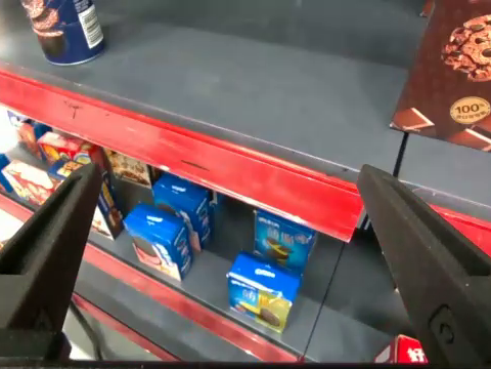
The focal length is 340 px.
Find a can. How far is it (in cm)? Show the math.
Location: (62, 18)
Edges: (35, 32), (101, 32)
Size in the image = 101 - 35 = 66 px
Physical size: about 6.1 cm
Distance from the camera = focal length * physical size / size in the image = 340 * 6.1 / 66 = 31.4 cm
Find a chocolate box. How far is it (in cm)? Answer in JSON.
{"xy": [467, 104], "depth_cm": 20.1}
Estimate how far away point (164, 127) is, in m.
0.270
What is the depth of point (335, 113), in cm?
25.7
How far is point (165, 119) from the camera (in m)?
0.278
